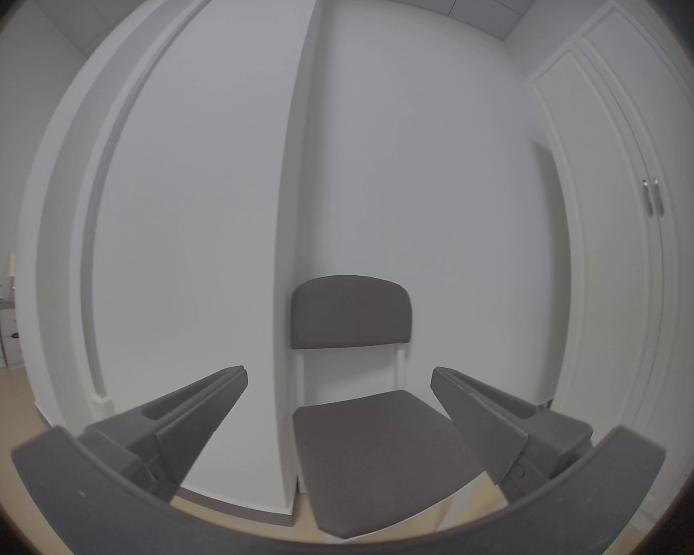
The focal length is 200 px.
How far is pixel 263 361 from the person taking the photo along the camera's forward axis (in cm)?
38.2

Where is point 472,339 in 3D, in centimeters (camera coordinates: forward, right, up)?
(73.5, 50.2, -24.9)

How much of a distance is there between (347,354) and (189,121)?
83.2 cm

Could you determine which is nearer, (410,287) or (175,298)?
(175,298)

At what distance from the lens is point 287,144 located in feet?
1.370

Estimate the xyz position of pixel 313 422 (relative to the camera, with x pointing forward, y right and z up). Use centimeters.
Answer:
(44.5, -8.1, -36.2)

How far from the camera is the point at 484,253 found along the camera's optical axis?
738mm

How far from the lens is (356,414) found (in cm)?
48.7

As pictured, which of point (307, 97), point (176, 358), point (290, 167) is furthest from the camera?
point (307, 97)

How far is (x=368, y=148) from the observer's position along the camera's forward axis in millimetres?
687

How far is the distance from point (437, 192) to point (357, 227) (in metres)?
0.353

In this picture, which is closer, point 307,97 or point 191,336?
point 191,336

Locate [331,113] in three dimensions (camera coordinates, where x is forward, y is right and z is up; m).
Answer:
(0.671, -0.055, 0.651)

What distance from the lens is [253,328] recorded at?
0.380 metres

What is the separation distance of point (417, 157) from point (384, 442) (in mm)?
916

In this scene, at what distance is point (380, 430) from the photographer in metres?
0.420

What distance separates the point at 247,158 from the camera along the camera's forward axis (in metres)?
0.375

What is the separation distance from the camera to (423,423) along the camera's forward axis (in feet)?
1.433

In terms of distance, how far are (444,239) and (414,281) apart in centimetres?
20.0

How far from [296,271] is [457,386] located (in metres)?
0.620

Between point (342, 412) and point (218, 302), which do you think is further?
point (342, 412)

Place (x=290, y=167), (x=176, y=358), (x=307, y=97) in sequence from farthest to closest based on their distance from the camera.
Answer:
(x=307, y=97) > (x=290, y=167) > (x=176, y=358)

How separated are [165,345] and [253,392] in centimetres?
23.2
